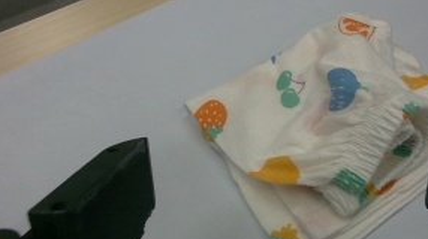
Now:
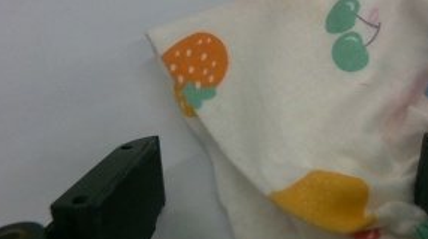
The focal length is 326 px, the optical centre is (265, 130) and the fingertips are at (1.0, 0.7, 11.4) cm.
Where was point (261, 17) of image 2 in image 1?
[241, 87]
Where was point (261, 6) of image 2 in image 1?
[240, 82]
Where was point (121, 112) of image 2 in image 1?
[176, 146]
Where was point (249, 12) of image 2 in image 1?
[234, 86]
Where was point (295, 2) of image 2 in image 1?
[259, 77]
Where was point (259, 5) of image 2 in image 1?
[240, 81]
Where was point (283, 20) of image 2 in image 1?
[253, 87]
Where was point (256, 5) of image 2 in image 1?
[238, 82]
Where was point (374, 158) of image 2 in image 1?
[308, 143]
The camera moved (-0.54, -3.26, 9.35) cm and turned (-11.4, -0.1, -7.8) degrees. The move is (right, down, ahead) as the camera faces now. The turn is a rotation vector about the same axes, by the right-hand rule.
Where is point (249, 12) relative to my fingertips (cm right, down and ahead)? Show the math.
In image 1: (234, 86)
Lens distortion: small
Without the rotation = (234, 86) rotated by (11.4, 0.1, 7.8) degrees = (244, 13)
Disparity in x = 244 - 249 = -5 px, too small to triangulate
Estimated depth ~ 10.5 cm
Right of the camera = (x - centre x) * depth / focal length = (249 - 265) * 10.5 / 326 = -0.5 cm
Down from the camera = (y - centre y) * depth / focal length = (12 - 130) * 10.5 / 326 = -3.8 cm
Offset = (right, down, depth) - fingertips = (-0.5, -3.8, 10.5) - (1.0, 0.7, 11.4) = (-1.5, -4.5, -0.9) cm
Between the fingers? no
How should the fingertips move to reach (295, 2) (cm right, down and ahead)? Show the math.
In image 1: (259, 77)
Lens distortion: small, but there's too little parallax to triangulate reliably
Estimated depth ~ 10.9 cm
Right of the camera = (x - centre x) * depth / focal length = (295 - 265) * 10.9 / 326 = 1.0 cm
Down from the camera = (y - centre y) * depth / focal length = (2 - 130) * 10.9 / 326 = -4.3 cm
Offset = (right, down, depth) - fingertips = (1.0, -4.3, 10.9) - (1.0, 0.7, 11.4) = (0.0, -5.0, -0.5) cm
Between the fingers? no
